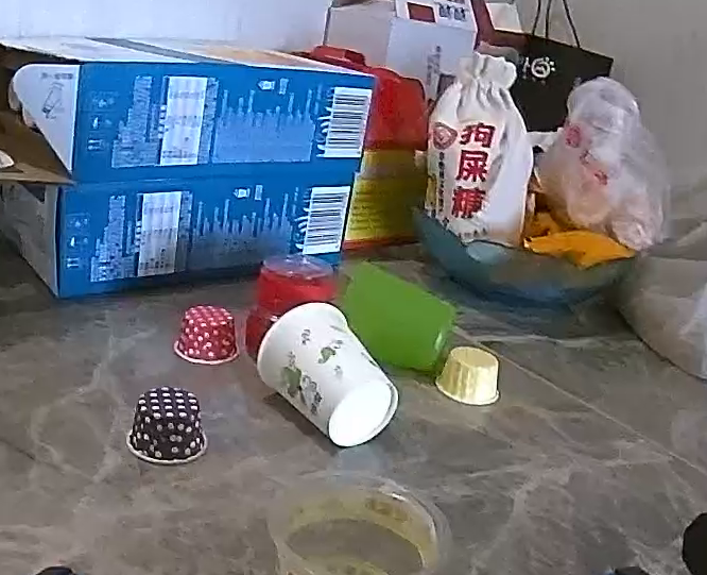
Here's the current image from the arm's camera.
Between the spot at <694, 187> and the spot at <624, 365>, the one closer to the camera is the spot at <624, 365>.
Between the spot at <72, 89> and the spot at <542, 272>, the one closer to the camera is the spot at <72, 89>.
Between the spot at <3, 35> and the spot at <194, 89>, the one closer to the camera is the spot at <194, 89>.
